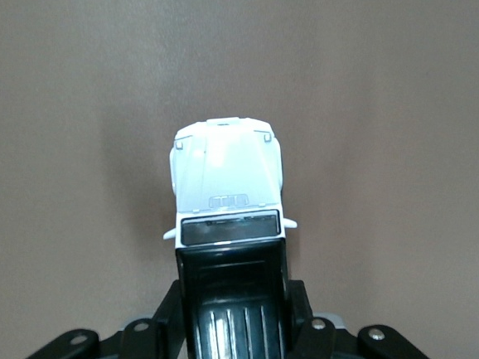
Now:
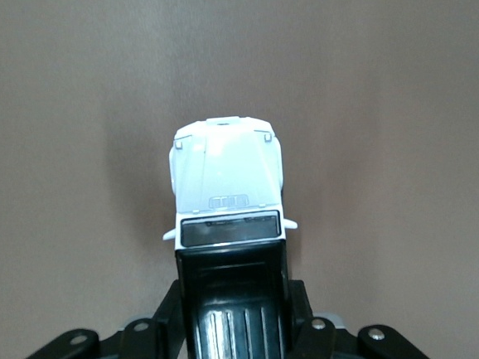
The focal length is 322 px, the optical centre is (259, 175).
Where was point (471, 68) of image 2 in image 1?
[467, 202]
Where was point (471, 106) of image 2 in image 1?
[467, 237]
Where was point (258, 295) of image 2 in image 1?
moved
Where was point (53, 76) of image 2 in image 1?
[72, 235]
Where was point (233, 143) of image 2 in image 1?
moved
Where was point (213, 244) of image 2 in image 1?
moved
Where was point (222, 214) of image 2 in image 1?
moved
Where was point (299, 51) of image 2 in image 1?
[305, 198]
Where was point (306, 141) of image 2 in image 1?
[312, 281]
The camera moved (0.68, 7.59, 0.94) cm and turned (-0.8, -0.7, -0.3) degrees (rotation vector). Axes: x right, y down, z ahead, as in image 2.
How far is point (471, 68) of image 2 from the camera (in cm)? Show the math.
In image 1: (467, 202)
Lens distortion: small
With the camera's turn undone = (467, 202) rotated by (0.8, 0.7, 0.3) degrees = (472, 199)
Shift in y = 199 - 68 = 131 px
Pixels from centre = 199 - 175 = 24 px
Depth = (focal length * move down - pixels from centre * move ahead) / shift = (322 * 7.59 - 24 * 0.94) / 131 = (2443.98 - 22.56) / 131 = 2421.42 / 131 = 18.5 cm
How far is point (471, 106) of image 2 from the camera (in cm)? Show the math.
In image 1: (467, 237)
Lens distortion: small
With the camera's turn undone = (467, 237) rotated by (0.8, 0.7, 0.3) degrees = (472, 234)
Shift in y = 234 - 106 = 128 px
Pixels from centre = 234 - 175 = 59 px
Depth = (focal length * move down - pixels from centre * move ahead) / shift = (322 * 7.59 - 59 * 0.94) / 128 = (2443.98 - 55.46) / 128 = 2388.52 / 128 = 18.7 cm
